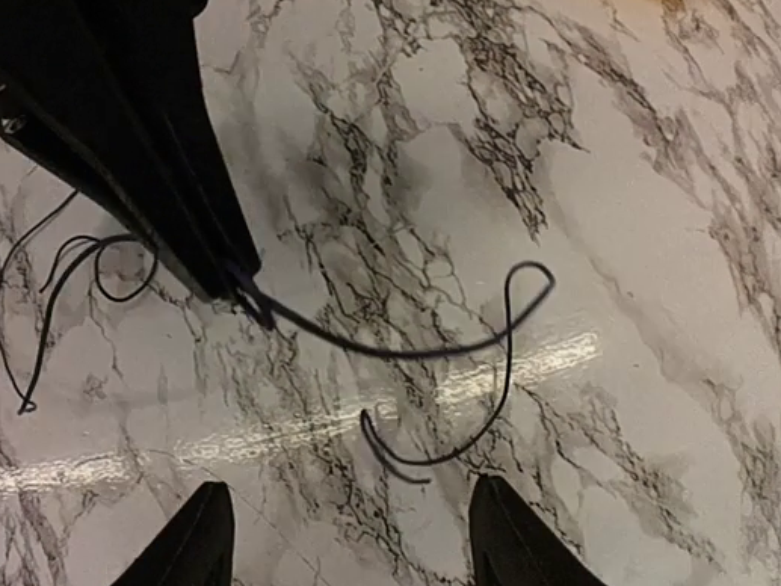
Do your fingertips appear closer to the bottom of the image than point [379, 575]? No.
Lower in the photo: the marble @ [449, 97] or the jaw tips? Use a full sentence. In the photo, the jaw tips appear lower than the marble @ [449, 97].
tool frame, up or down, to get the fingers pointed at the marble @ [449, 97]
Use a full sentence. In the tool frame, pointing straight at the marble @ [449, 97] requires the gripper to move up.
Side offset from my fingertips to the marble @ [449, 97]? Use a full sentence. The off-center distance of the marble @ [449, 97] from the gripper centerline is 53 millimeters right.
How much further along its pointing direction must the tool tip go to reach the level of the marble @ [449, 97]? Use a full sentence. The gripper's remaining advance to be level with the marble @ [449, 97] is 211 millimeters.
